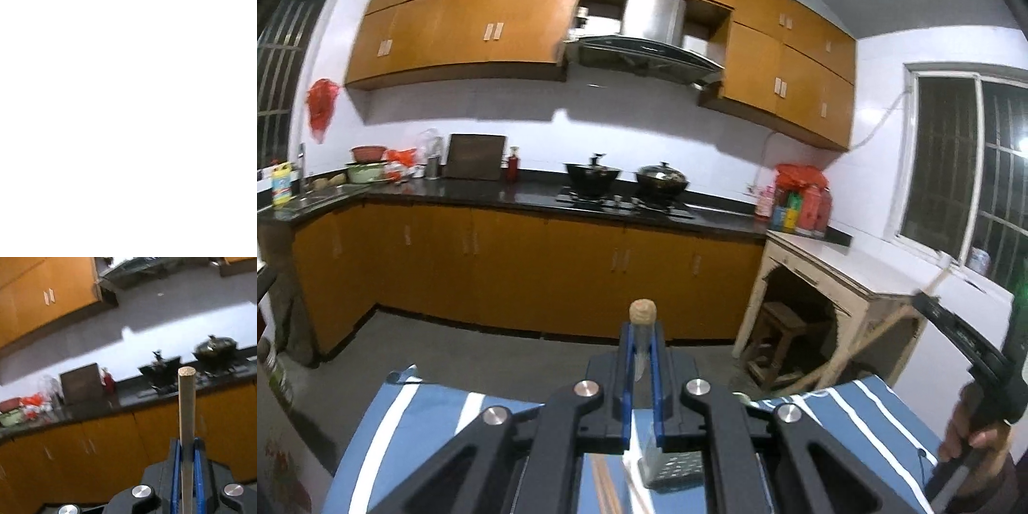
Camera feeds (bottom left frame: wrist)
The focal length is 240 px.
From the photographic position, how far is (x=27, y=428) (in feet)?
5.766

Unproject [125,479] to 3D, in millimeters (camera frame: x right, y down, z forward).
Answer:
(-45, 647, 1583)

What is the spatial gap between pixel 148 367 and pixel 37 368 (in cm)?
128.5

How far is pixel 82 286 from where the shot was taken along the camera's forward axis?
162.2 centimetres

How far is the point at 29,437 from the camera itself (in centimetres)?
175.6

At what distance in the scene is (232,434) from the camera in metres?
1.306

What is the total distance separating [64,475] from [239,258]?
200.4 cm

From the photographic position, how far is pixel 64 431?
1.636 m

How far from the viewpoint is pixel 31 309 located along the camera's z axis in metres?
1.790

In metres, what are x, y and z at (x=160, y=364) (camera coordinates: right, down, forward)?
(0.205, -0.135, 1.503)

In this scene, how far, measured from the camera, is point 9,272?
71.54 inches

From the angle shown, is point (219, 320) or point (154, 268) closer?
point (154, 268)

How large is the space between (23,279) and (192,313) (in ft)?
4.833

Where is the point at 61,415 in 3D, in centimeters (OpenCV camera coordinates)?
(-53.1, 23.0, 181.3)

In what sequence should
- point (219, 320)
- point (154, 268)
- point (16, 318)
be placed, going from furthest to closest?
1. point (16, 318)
2. point (219, 320)
3. point (154, 268)

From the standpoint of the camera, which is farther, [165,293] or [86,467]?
[165,293]

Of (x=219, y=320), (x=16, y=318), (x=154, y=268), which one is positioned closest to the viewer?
(x=154, y=268)

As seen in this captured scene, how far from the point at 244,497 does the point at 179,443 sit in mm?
46

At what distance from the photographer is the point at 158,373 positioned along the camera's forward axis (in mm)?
1557

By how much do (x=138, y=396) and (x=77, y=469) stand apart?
72.8 centimetres

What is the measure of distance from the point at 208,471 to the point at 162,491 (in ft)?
0.069

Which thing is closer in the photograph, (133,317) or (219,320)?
(219,320)

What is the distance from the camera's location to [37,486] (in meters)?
1.871
